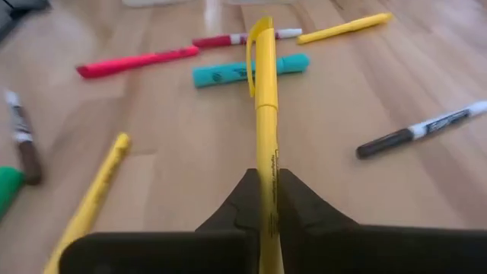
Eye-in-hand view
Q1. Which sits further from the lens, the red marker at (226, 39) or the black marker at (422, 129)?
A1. red marker

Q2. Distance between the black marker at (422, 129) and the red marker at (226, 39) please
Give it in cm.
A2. 22.2

